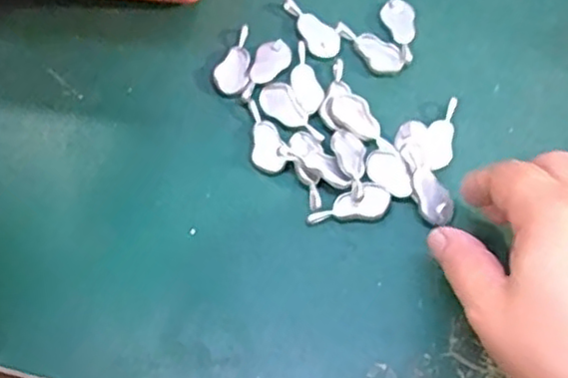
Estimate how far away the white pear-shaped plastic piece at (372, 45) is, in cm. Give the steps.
Edges: (337, 30), (408, 61)
Actual span ~ 4.2 cm
Apparent span = sqrt((408 - 337)**2 + (61 - 30)**2) = 77 px
Focal length ~ 680 px
Distance = focal length * actual span / apparent span = 680 * 4.2 / 77 = 37.1 cm
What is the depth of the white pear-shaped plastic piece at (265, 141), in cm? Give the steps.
Edges: (254, 101), (258, 169)
Actual span ~ 3.5 cm
Apparent span = sqrt((258 - 254)**2 + (169 - 101)**2) = 68 px
Distance = focal length * actual span / apparent span = 680 * 3.5 / 68 = 35.0 cm
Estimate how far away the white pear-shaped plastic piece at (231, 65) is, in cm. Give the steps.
Edges: (248, 30), (213, 83)
Actual span ~ 3.4 cm
Apparent span = sqrt((248 - 213)**2 + (83 - 30)**2) = 64 px
Distance = focal length * actual span / apparent span = 680 * 3.4 / 64 = 36.1 cm
